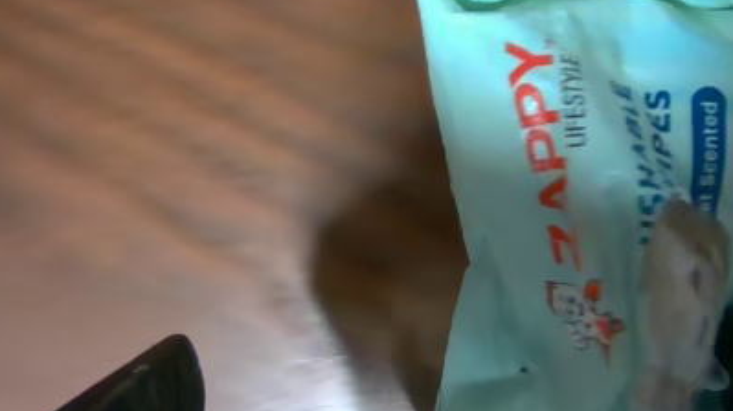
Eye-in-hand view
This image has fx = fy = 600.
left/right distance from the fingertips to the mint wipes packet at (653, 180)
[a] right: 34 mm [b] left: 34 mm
a
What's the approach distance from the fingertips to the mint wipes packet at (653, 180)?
14 mm
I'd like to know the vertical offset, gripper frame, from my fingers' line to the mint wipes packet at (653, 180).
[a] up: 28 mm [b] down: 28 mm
a
